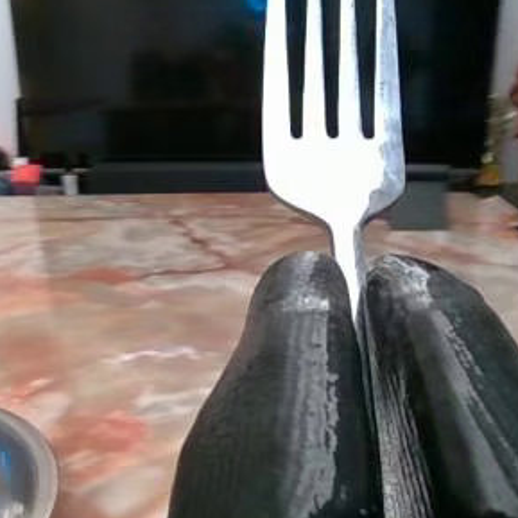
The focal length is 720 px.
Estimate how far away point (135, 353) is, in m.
0.47
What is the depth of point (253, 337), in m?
0.08
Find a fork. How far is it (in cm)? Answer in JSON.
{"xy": [341, 180], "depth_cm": 11.7}
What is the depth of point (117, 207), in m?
0.90
